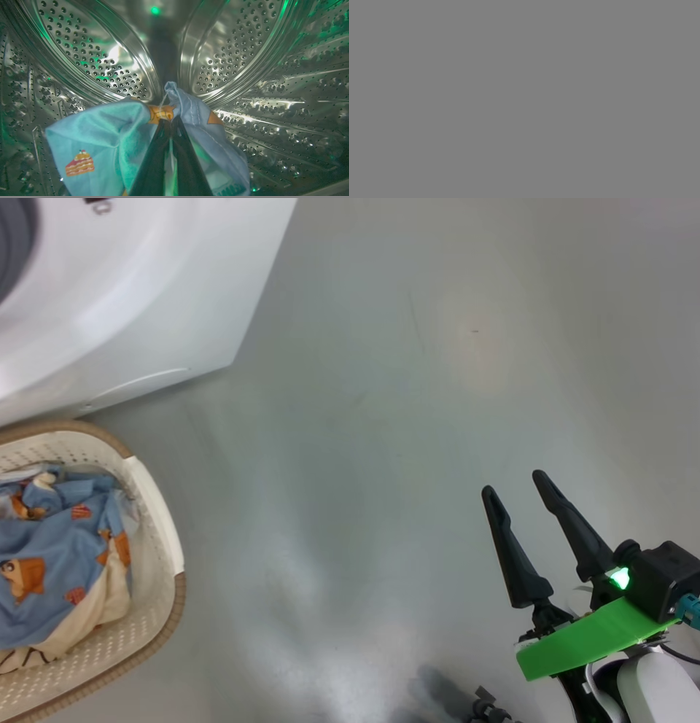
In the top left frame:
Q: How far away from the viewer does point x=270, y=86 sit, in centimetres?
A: About 23.6 centimetres
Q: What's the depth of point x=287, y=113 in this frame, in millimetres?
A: About 196 millimetres
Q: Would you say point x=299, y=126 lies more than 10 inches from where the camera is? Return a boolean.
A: False
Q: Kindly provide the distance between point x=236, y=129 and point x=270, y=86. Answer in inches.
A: About 4.0 inches
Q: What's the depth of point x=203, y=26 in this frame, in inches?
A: About 9.2 inches
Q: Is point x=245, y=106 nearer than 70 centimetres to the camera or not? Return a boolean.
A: True
